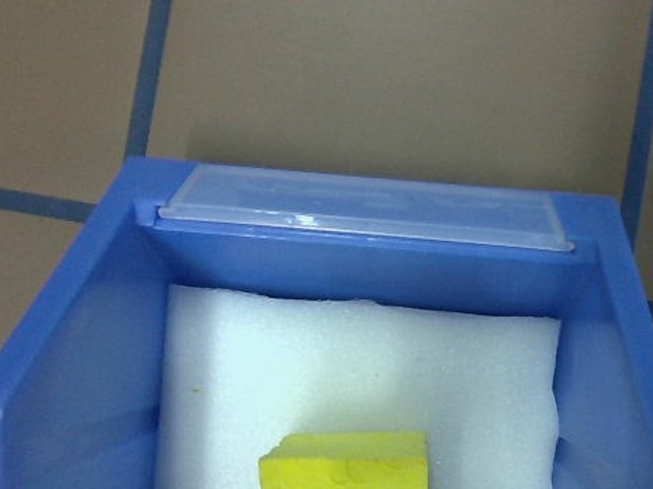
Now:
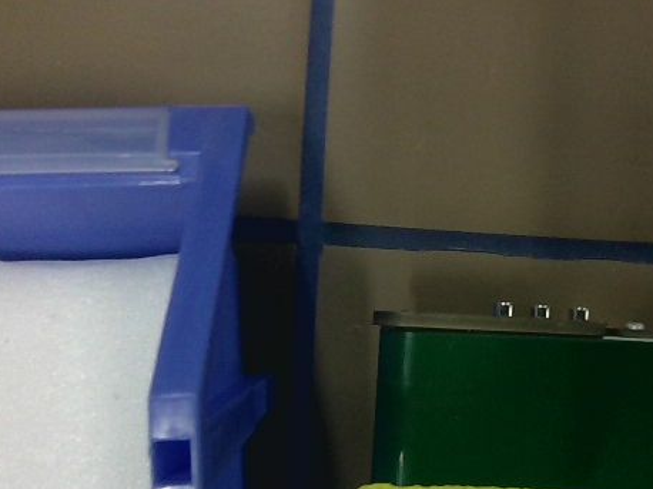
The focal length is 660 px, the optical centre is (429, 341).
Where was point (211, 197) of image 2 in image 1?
[622, 281]
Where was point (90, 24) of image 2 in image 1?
[450, 108]
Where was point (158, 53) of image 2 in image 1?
[504, 137]
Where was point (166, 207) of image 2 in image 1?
[548, 280]
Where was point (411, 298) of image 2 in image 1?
out of view
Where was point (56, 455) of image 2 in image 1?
hidden
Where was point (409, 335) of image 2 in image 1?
out of view
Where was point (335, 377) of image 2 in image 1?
hidden
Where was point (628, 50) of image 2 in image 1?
out of view
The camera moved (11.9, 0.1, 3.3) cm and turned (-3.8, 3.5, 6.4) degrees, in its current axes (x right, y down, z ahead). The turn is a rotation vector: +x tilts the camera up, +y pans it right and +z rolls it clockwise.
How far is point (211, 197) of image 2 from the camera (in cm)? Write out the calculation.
In image 1: (622, 281)
Lens distortion: small
With the camera's turn undone = (622, 281) rotated by (3.8, -3.5, -6.4) degrees = (570, 219)
Disparity in x = 570 - 211 = 359 px
Pixels from centre = 570 - 429 = 141 px
Depth = (focal length * move right - pixels from centre * move ahead) / disparity = (660 * 11.9 - 141 * 3.3) / 359 = (7854 - 465.3) / 359 = 7388.7 / 359 = 20.6 cm
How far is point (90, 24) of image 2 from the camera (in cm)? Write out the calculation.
In image 1: (450, 108)
Lens distortion: small
With the camera's turn undone = (450, 108) rotated by (3.8, -3.5, -6.4) degrees = (380, 59)
Disparity in x = 380 - 90 = 290 px
Pixels from centre = 380 - 429 = -49 px
Depth = (focal length * move right - pixels from centre * move ahead) / disparity = (660 * 11.9 - (-49) * 3.3) / 290 = (7854 - (-161.7)) / 290 = 8015.7 / 290 = 27.6 cm
